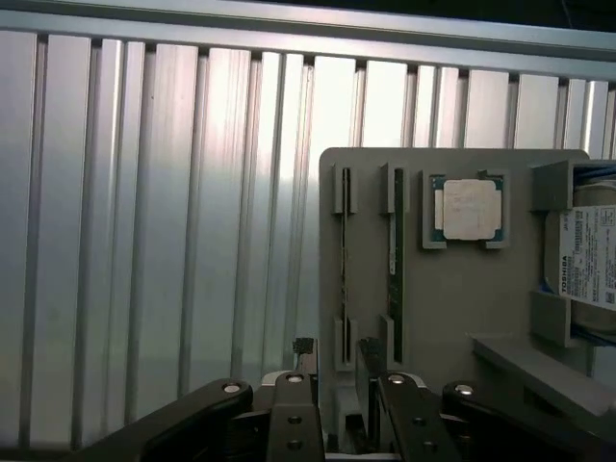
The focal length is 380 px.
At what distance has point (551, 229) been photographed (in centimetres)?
27.1

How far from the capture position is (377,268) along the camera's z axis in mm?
283

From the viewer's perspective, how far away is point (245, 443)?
9.8 centimetres

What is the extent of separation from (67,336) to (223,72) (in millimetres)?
235

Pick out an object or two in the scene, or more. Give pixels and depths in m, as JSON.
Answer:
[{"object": "tray", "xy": [452, 298], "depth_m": 0.285}, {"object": "ram", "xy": [345, 260], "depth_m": 0.281}, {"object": "twin", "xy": [395, 241], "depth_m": 0.269}]

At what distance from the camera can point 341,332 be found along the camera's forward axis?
26.8 cm

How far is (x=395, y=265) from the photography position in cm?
27.1

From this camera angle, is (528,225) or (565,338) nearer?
(565,338)

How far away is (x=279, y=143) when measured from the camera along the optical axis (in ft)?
0.949

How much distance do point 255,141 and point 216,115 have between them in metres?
0.036

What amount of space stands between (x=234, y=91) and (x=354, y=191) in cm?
12.1

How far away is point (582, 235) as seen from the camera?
0.794 ft

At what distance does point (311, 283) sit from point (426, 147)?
13.7cm

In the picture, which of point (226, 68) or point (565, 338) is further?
point (226, 68)

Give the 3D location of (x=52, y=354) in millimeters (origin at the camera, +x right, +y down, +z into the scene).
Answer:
(-195, 91, 288)

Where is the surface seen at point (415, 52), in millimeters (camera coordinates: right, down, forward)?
(84, -141, 290)

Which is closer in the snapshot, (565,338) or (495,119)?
(565,338)

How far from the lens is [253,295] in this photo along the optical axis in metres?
0.290
